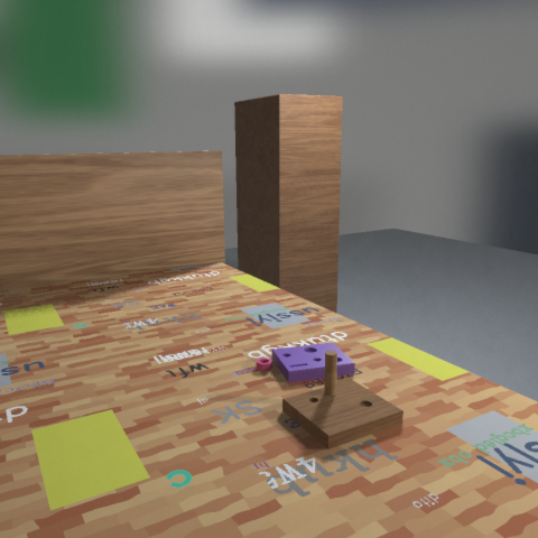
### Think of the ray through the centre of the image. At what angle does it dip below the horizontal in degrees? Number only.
14

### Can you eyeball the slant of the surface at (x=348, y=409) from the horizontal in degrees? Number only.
0

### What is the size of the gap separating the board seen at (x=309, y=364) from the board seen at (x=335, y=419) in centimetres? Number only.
3

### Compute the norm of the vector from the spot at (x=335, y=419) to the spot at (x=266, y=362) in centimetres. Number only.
14

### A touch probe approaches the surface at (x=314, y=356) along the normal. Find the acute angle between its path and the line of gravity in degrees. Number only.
4

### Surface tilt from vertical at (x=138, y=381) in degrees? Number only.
90

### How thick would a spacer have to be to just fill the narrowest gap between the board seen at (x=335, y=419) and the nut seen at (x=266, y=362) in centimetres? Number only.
8

